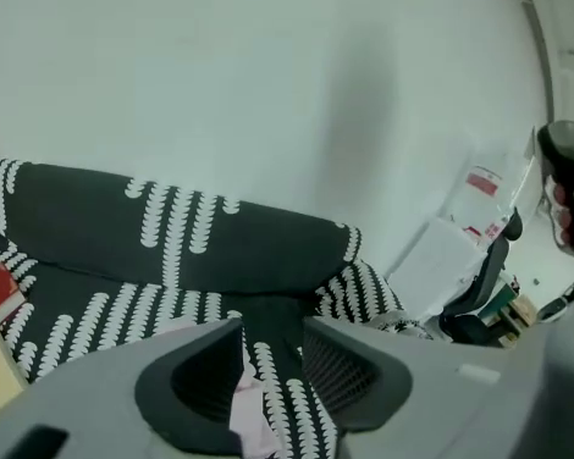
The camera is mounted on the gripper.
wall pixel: (249, 66)
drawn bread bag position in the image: not in the image
